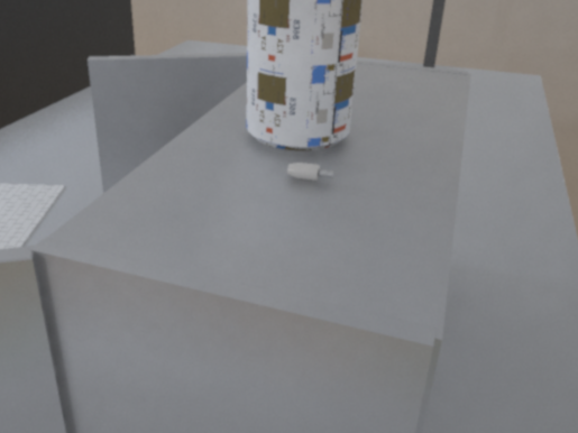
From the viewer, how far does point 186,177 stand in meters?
0.413

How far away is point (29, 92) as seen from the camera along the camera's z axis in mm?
1558

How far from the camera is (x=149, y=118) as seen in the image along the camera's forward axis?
0.733 meters

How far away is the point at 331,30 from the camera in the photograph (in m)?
0.416

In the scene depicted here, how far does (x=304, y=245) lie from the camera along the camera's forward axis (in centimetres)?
34.2

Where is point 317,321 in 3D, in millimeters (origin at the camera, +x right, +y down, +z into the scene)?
(13, 51, 285)

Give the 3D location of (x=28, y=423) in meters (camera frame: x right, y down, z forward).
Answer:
(-0.170, 0.135, 0.373)

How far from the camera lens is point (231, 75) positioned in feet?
2.392

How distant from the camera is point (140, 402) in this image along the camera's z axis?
0.355m

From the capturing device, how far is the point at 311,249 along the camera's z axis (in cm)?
33.8

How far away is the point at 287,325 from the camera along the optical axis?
292mm
